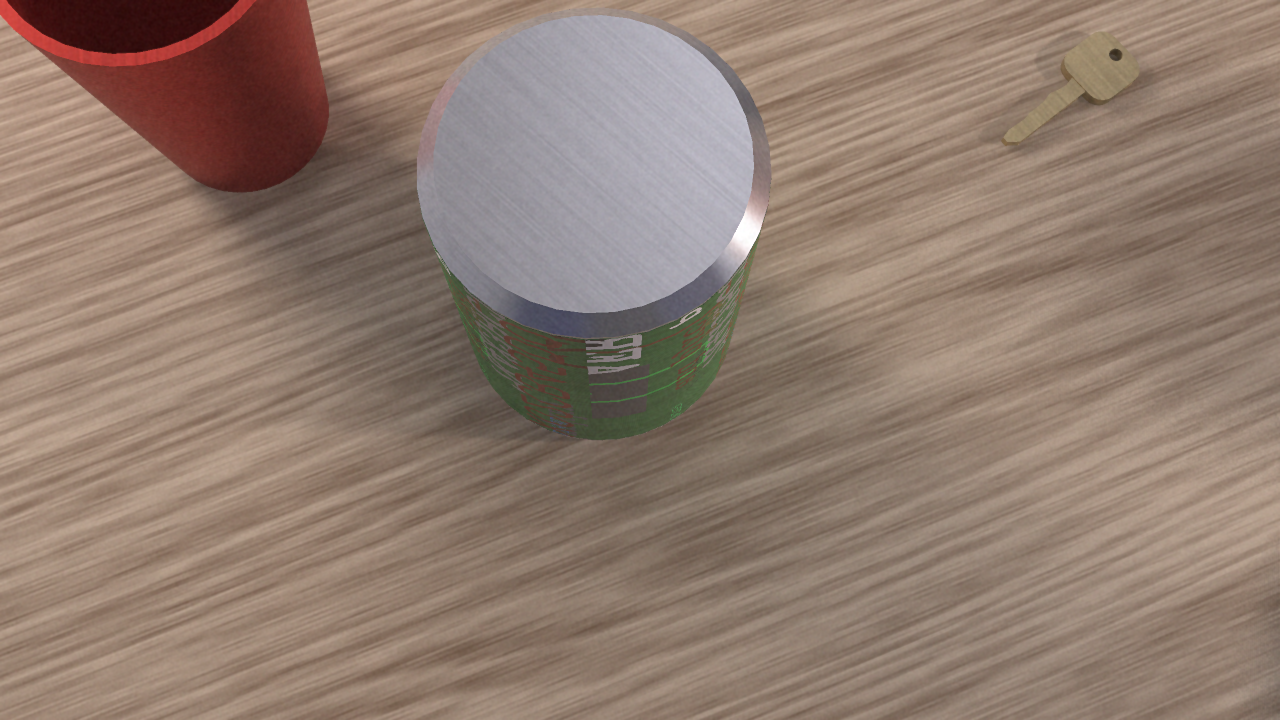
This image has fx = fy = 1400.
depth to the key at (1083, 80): 41 centimetres.
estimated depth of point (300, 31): 35 centimetres.
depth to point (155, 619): 37 centimetres.
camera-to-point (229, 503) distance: 38 centimetres.
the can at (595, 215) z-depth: 29 centimetres.
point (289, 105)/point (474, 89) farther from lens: Point (289, 105).
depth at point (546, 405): 35 centimetres.
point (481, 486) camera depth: 38 centimetres.
